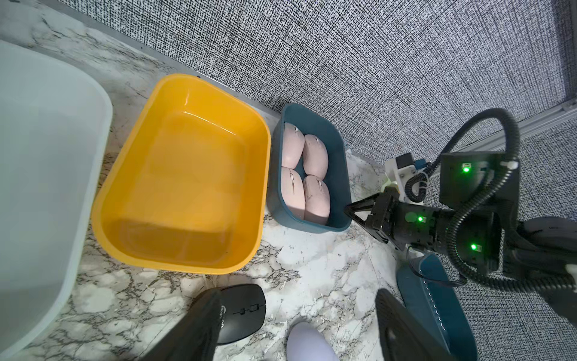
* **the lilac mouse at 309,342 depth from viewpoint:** 27.9 cm.
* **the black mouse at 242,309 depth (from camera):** 24.5 cm.
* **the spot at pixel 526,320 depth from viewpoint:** 50.9 cm.
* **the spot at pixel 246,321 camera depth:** 24.3 cm.
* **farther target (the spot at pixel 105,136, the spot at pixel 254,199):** The spot at pixel 254,199.
